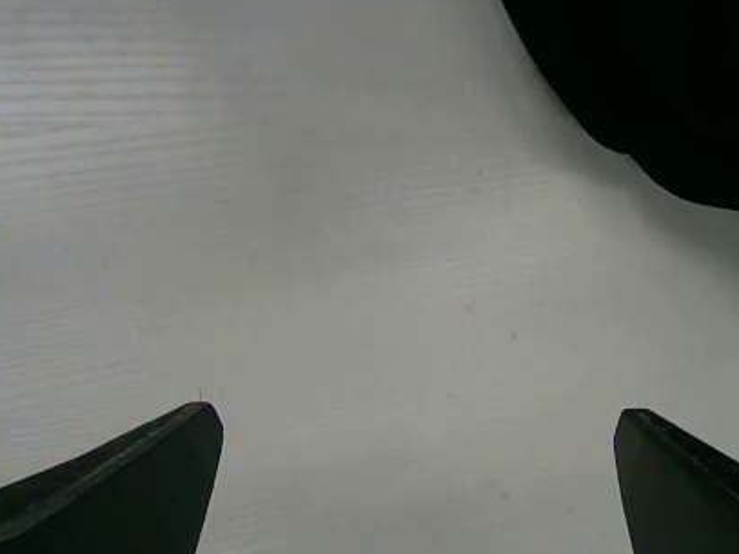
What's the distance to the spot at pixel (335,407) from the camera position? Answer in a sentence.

The distance between the lens and the spot at pixel (335,407) is 29.7 cm.

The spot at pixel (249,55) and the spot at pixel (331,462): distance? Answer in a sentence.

A string stretched from the spot at pixel (249,55) to the spot at pixel (331,462) would measure 16.8 cm.

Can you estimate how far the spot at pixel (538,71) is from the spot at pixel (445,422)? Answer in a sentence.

The distance from the spot at pixel (445,422) to the spot at pixel (538,71) is 16.3 cm.

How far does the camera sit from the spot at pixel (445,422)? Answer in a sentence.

From where the picture was taken, the spot at pixel (445,422) is about 30.8 cm away.

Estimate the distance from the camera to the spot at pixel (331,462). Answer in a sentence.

Looking through the camera, the spot at pixel (331,462) is about 29.6 cm away.

